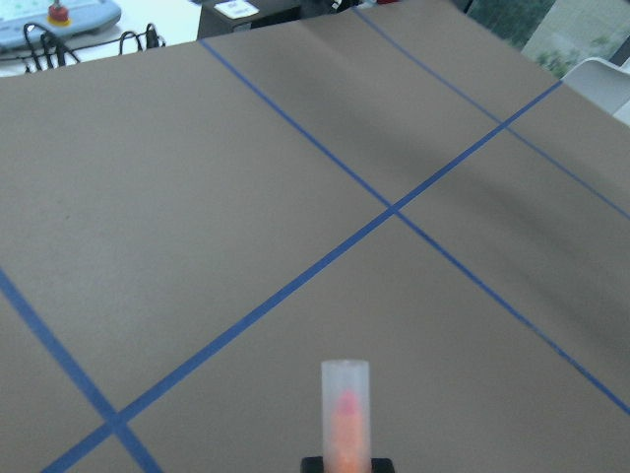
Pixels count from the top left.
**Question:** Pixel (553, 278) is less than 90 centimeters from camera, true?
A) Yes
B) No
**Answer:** A

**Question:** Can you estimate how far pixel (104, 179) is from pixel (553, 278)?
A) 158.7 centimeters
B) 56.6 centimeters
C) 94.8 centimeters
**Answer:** B

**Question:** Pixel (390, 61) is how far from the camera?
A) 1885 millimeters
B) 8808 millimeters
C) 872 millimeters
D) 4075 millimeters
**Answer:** C

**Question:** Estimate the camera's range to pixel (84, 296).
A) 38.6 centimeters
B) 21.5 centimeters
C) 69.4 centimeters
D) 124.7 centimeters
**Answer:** A

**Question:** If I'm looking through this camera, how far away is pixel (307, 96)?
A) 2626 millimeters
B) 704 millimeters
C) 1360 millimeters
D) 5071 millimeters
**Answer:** B

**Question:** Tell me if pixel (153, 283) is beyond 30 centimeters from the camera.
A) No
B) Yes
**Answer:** B

